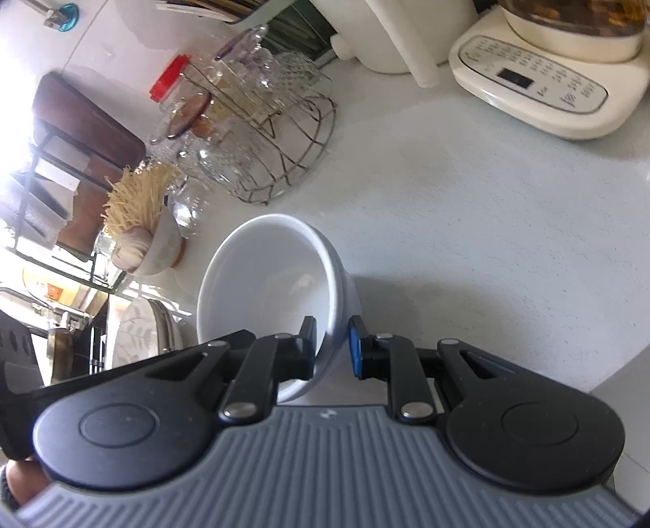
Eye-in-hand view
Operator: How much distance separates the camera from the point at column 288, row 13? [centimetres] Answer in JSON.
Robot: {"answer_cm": 32.1}
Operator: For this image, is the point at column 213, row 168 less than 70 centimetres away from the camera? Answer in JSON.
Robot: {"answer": true}
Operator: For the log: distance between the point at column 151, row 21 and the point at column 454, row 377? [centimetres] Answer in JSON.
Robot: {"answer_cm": 59.7}
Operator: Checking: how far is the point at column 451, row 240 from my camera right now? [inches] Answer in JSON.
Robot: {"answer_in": 8.0}
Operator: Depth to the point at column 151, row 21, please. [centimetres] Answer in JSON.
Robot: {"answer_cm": 33.1}
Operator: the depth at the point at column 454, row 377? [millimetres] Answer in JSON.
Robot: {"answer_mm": 68}
